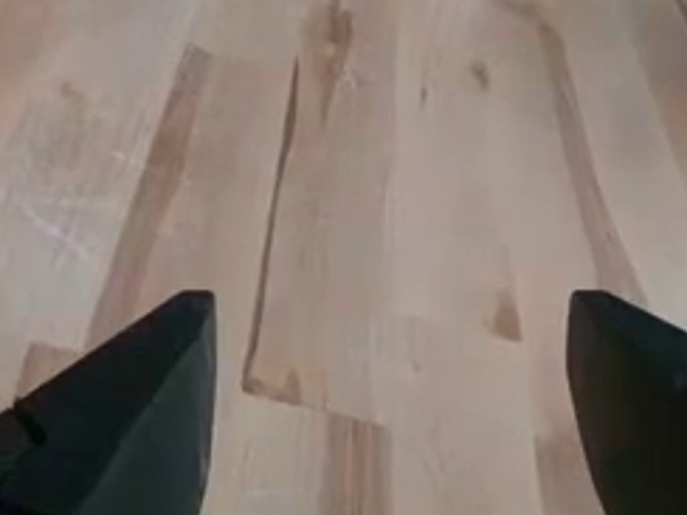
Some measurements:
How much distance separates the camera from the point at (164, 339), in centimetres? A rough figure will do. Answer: 9 centimetres.
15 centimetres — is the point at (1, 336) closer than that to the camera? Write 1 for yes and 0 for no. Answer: 0
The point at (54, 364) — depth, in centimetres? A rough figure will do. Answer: 25 centimetres.
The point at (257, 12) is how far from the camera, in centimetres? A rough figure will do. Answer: 40 centimetres.
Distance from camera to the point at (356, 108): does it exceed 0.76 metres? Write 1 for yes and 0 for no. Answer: 0
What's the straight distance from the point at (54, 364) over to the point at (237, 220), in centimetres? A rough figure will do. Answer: 8 centimetres.
